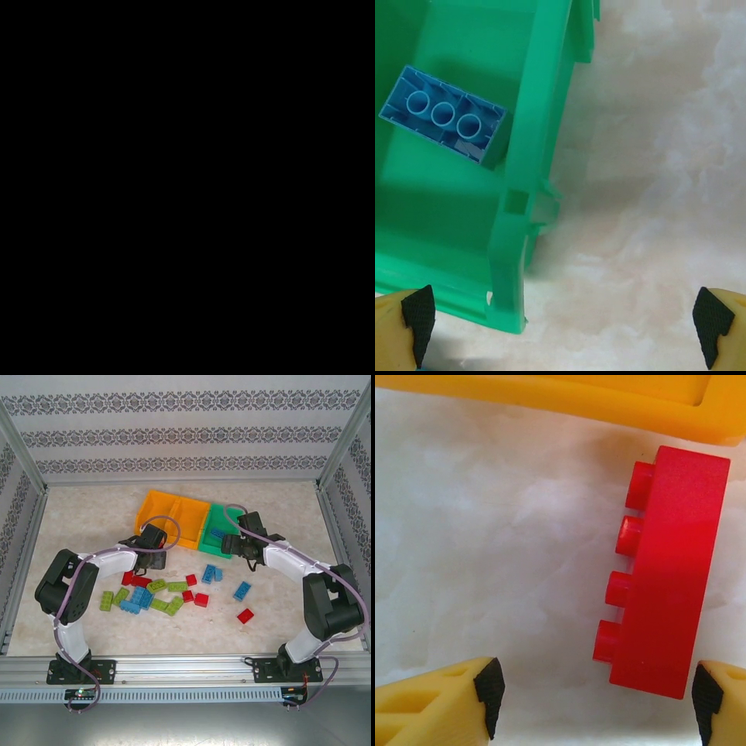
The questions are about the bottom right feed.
**Question:** Camera view: the red oblong brick @ (669,572) left or right of the gripper?
**Answer:** right

